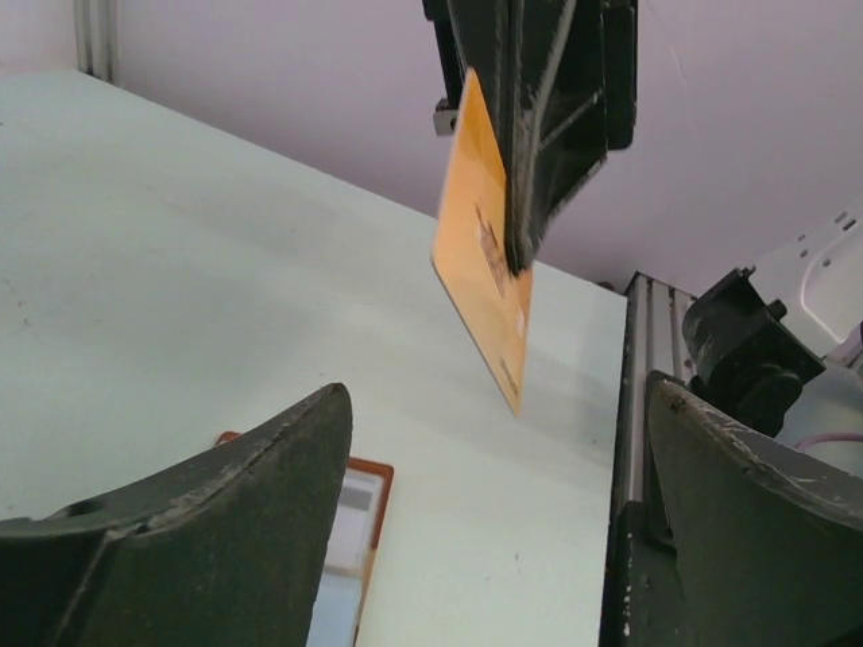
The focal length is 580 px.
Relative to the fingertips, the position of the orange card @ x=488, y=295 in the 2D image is higher.
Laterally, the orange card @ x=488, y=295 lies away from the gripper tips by 0.1 inches to the left.
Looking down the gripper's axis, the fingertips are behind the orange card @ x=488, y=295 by 0.7 inches.
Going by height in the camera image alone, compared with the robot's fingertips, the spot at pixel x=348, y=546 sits lower.
